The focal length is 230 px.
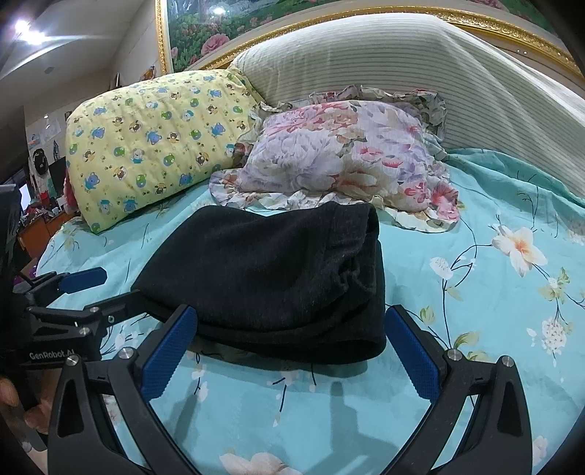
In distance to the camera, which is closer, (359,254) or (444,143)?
(359,254)

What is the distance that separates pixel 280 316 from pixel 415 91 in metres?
0.45

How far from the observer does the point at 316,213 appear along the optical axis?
188mm

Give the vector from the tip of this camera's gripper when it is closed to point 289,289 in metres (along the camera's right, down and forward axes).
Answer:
(-0.002, 0.000, 0.039)

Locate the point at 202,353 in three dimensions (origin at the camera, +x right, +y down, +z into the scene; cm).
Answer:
(-8.2, 10.6, 18.1)

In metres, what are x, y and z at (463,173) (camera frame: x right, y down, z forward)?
(0.325, -0.126, 0.317)

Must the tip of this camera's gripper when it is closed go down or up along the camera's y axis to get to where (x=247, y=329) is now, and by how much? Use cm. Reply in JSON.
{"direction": "down", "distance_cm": 2.8}

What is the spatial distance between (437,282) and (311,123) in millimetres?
360

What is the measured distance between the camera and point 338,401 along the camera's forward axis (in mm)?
134

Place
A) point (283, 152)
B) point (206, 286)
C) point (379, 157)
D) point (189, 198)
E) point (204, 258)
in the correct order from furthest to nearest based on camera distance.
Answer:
point (189, 198) → point (283, 152) → point (379, 157) → point (204, 258) → point (206, 286)

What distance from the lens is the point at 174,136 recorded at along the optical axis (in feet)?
1.35

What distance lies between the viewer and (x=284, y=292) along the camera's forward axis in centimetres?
16.8

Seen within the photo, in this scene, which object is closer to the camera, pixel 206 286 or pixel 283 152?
pixel 206 286

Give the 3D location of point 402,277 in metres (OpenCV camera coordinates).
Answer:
(0.121, 0.040, 0.220)

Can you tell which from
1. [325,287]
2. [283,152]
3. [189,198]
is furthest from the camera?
[189,198]

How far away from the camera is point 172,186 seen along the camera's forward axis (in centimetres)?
43.1

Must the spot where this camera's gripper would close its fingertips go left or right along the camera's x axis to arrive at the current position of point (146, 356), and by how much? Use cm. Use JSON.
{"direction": "left", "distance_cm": 5.4}

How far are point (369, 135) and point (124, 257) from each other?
481 millimetres

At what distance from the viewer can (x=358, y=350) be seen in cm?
14.7

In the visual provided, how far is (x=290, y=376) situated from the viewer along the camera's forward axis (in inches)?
6.25

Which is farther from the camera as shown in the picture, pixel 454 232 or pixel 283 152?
pixel 283 152

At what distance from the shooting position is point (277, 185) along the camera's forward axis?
41.0 centimetres

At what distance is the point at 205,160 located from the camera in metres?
0.45

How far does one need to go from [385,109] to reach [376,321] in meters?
0.37

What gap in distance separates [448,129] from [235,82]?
546mm

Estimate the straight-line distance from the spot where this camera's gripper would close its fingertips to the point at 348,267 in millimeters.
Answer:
45

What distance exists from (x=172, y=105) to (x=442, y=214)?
0.59m
